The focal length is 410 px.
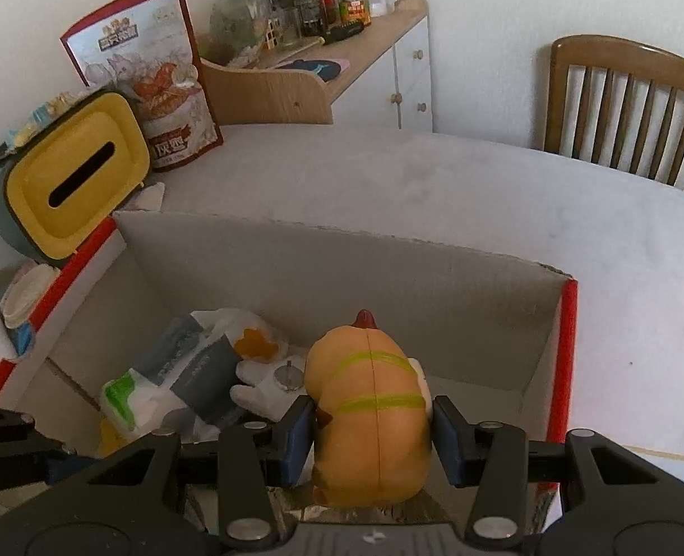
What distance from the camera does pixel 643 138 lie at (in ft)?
2.485

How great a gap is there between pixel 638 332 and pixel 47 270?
20.78 inches

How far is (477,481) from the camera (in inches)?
3.40

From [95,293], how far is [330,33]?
2.120ft

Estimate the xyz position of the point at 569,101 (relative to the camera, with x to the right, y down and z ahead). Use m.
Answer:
(0.506, -0.411, 0.795)

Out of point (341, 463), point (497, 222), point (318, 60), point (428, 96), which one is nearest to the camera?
point (341, 463)

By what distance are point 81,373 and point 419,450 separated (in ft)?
0.754

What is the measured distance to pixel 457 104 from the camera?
1.029 meters

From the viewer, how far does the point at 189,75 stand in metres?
0.429

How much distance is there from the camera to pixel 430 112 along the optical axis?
101.8 centimetres

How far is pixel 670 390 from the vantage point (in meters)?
0.211

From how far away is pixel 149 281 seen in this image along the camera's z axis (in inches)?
11.44

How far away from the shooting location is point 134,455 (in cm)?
7.5

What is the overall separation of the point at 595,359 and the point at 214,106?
0.556 metres

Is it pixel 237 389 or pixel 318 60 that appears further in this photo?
pixel 318 60

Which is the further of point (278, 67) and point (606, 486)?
point (278, 67)

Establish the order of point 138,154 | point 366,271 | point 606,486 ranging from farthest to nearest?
point 138,154 > point 366,271 > point 606,486

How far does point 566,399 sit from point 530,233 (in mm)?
230

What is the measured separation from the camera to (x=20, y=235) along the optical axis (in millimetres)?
330

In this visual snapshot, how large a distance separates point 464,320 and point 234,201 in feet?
0.970

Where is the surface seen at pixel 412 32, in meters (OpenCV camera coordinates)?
(0.139, -0.525, 0.776)

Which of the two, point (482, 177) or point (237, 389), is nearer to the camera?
point (237, 389)

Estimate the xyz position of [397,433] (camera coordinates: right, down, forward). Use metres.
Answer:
(0.016, 0.045, 0.115)
